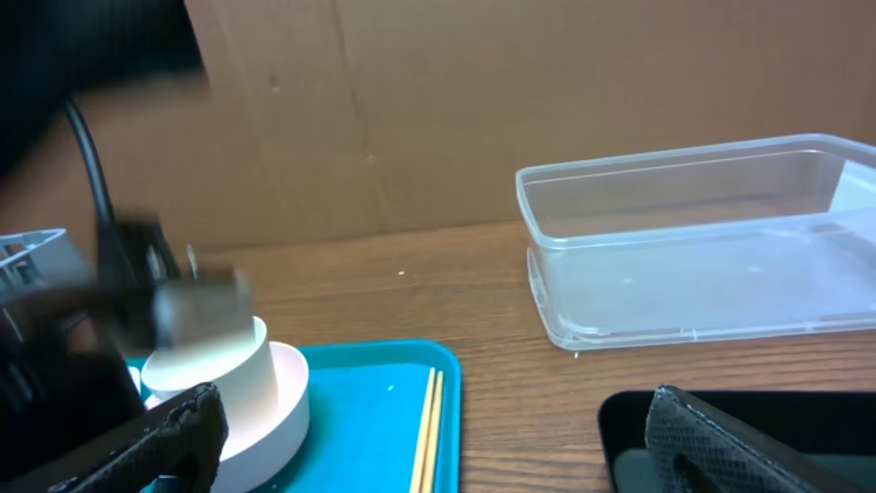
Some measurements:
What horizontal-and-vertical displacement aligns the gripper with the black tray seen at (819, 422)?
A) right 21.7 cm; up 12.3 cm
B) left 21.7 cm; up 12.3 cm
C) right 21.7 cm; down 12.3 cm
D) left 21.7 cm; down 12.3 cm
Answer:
C)
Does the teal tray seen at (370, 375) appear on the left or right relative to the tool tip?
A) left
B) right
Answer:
A)
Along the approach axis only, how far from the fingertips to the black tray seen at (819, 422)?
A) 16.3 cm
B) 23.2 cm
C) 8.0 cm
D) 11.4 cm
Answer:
D)
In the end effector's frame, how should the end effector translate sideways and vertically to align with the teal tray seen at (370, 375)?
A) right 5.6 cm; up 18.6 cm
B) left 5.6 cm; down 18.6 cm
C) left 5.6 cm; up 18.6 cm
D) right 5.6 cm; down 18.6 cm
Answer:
B)
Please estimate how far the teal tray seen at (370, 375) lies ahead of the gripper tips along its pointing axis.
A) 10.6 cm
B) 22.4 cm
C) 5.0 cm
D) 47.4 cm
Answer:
B)
